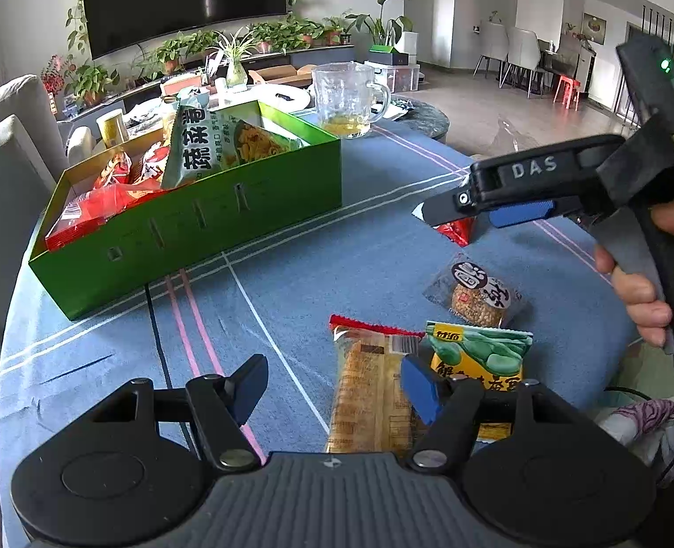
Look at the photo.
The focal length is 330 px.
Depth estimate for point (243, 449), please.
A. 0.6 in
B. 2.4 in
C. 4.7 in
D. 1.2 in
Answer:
B
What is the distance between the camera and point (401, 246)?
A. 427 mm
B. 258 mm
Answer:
B
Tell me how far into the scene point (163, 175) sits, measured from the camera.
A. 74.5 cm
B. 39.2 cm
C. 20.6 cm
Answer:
C
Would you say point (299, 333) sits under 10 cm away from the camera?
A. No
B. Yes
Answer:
A
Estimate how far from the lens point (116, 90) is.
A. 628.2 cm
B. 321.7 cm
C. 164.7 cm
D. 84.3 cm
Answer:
C
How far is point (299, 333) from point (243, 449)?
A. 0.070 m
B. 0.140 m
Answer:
B
